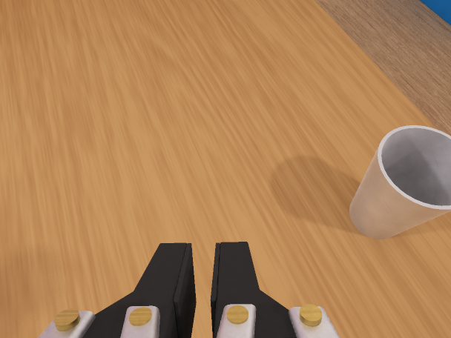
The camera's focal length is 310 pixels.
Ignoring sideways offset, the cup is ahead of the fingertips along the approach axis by 20.1 cm.
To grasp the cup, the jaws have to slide right.
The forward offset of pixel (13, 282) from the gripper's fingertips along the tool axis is 16.7 cm.
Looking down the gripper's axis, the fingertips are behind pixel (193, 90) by 37.1 cm.
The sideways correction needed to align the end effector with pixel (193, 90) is 4.7 cm left.
